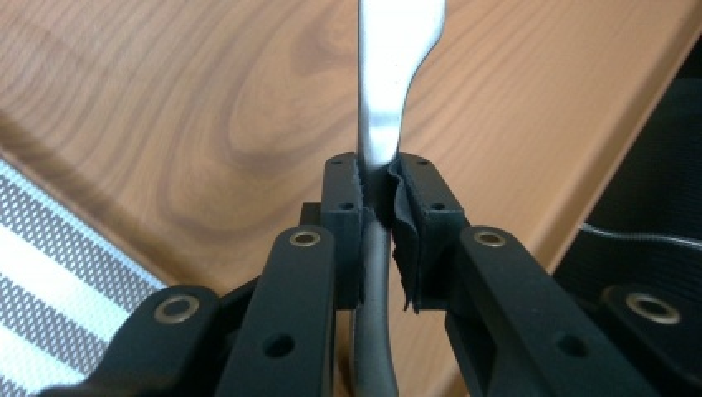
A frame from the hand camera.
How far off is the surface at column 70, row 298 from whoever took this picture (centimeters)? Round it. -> 12 cm
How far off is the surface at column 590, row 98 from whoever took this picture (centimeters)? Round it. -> 20 cm
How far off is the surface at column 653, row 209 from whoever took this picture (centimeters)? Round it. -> 21 cm
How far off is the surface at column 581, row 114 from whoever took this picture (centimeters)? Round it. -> 20 cm
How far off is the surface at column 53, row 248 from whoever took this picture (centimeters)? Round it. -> 12 cm
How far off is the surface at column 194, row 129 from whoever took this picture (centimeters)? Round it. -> 13 cm
